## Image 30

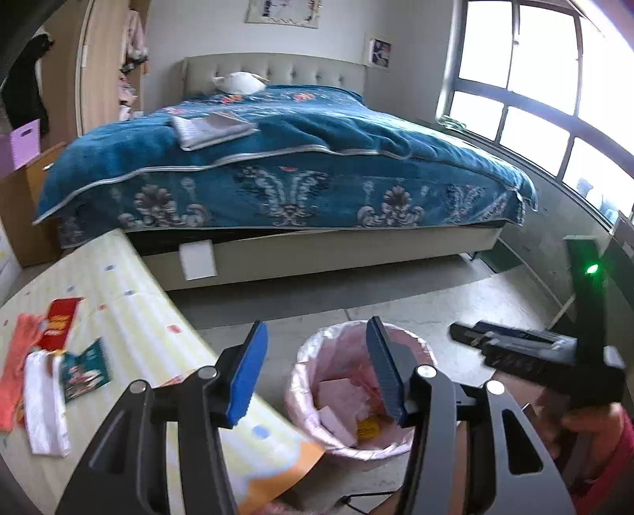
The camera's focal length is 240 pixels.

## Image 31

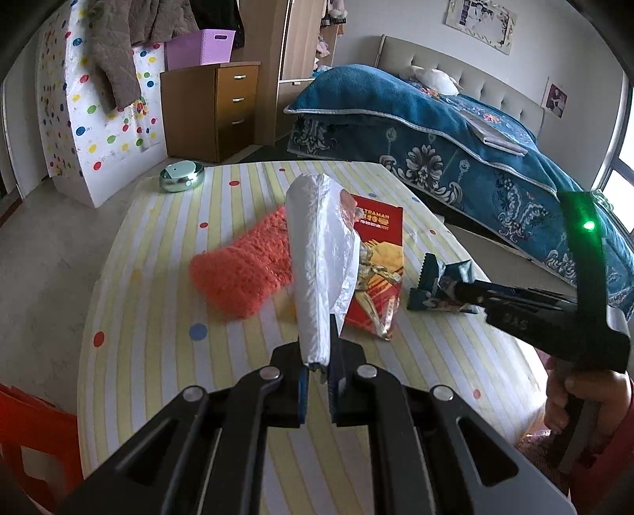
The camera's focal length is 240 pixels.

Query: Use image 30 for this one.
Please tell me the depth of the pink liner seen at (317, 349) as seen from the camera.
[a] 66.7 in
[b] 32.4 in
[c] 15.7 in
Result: c
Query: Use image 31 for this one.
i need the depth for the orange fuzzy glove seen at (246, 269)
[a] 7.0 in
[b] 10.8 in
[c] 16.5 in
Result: a
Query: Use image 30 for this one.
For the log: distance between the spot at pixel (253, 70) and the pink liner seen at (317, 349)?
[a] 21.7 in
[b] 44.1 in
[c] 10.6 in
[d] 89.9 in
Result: d
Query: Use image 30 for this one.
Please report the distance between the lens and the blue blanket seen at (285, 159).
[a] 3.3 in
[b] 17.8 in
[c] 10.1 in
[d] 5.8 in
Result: b
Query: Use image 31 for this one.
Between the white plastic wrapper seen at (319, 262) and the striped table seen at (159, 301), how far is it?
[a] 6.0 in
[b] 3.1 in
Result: a
